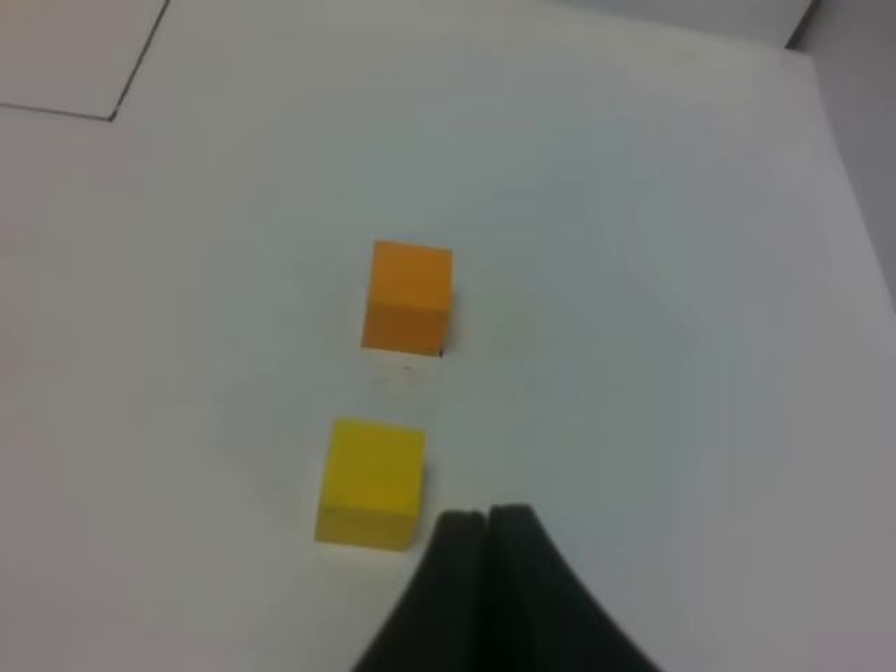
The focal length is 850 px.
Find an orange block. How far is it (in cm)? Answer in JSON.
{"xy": [409, 300], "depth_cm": 41.6}
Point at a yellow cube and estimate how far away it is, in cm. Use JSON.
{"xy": [368, 507], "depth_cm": 35.2}
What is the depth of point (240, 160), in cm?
51.0
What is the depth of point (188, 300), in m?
0.440
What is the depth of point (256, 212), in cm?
48.7
